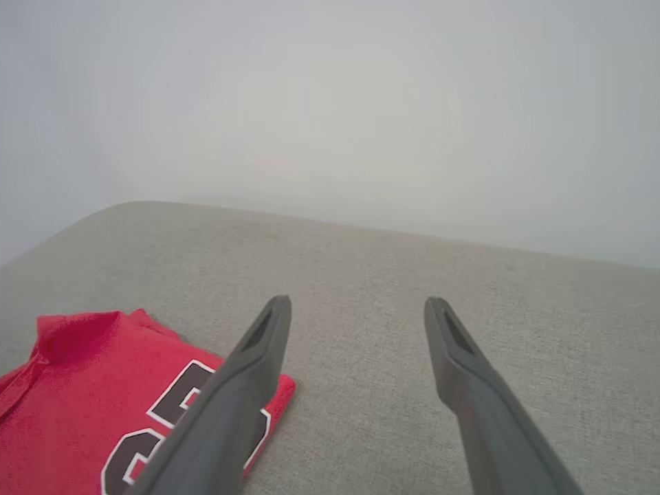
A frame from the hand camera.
Distance of the spot at pixel (573, 375) from the lens? -> About 244mm.
Of the two, the spot at pixel (359, 117) and the spot at pixel (348, 188), which is closest to the camera? -> The spot at pixel (359, 117).
the depth at the spot at pixel (643, 150)? -> About 423mm.
